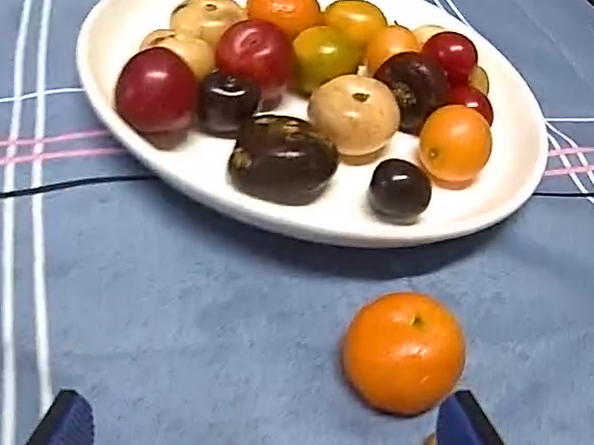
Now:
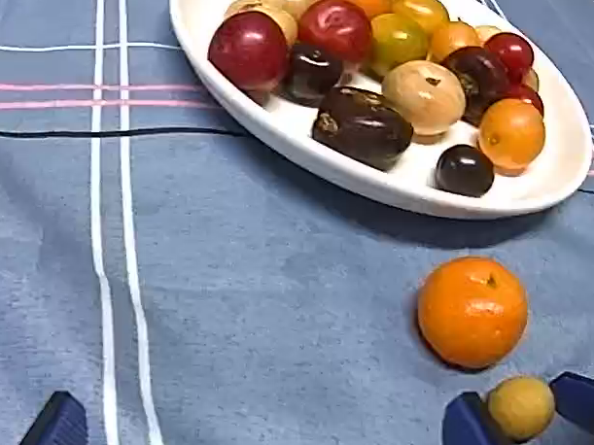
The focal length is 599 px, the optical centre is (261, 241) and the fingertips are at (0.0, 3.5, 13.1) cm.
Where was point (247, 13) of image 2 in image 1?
[150, 49]
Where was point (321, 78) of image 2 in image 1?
[237, 108]
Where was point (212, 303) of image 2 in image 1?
[122, 366]
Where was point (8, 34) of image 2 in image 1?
out of view
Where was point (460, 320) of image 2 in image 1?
[385, 366]
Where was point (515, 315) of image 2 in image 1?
[445, 356]
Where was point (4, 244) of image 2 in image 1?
out of view
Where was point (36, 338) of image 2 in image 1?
out of view
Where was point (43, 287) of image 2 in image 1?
out of view
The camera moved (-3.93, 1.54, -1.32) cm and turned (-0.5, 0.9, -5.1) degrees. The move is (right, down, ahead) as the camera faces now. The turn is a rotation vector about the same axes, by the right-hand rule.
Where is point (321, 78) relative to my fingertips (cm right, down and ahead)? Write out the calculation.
Same point in image 1: (237, 108)
Lens distortion: small
Corrected for the turn = (237, 108) rotated by (0.5, -0.9, 5.1) degrees = (240, 100)
Disparity in x = 240 - 321 = -81 px
Pixels from centre = 240 - 261 = -21 px
Depth = (focal length · move right - pixels from centre · move ahead) / disparity = (599 · (-3.93) - (-21) · (-1.32)) / (-81) = (-2354.07 - 27.72) / (-81) = -2381.79 / (-81) = 29.4 cm
Right of the camera ≈ 3.0 cm
Down from the camera ≈ -8.3 cm
Offset = (right, down, depth) - fingertips = (3.0, -8.3, 29.4) - (0.0, 3.5, 13.1) = (3.0, -11.8, 16.3) cm
Between the fingers? no
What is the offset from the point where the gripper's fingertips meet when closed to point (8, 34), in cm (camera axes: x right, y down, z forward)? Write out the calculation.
Same point in image 1: out of view, so can't triangulate
Depth by eye ≈ 29.6 cm
Right of the camera ≈ -14.0 cm
Down from the camera ≈ -11.5 cm
Offset = (right, down, depth) - fingertips = (-14.0, -11.5, 29.6) - (0.0, 3.5, 13.1) = (-14.0, -15.0, 16.5) cm
Between the fingers? no
